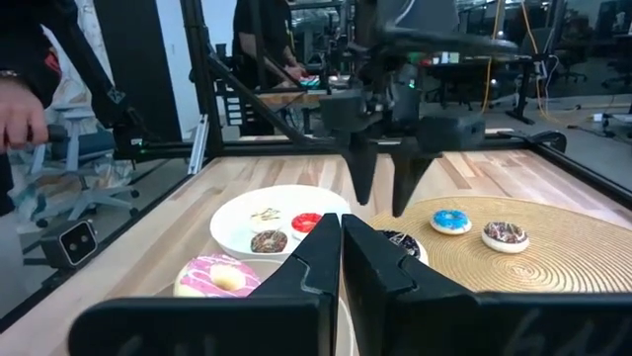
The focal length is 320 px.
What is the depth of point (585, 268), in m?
0.339
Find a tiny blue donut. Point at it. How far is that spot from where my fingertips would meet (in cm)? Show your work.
Where the fingertips would meet: at (347, 233), depth ≈ 10.9 cm
Tiny blue donut: at (451, 220), depth ≈ 42.2 cm
Forward = object depth - fingertip depth = 42.2 - 10.9 = 31.3 cm
Right of the fingertips ≈ 16.9 cm
Down from the fingertips ≈ 3.6 cm
Distance = √(forward² + right² + down²) = √(31.3² + 16.9² + 3.6²) = 35.8 cm
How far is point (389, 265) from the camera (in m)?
0.069
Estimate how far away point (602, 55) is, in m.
3.941
